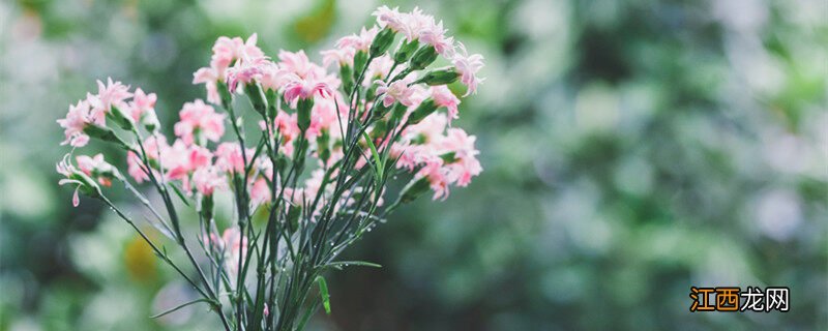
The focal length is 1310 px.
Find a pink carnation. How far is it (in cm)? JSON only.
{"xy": [200, 122], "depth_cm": 99.1}
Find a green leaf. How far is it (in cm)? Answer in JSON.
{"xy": [180, 307], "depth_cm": 86.8}
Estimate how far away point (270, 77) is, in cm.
90.0
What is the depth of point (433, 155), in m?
0.942
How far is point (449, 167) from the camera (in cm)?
97.0
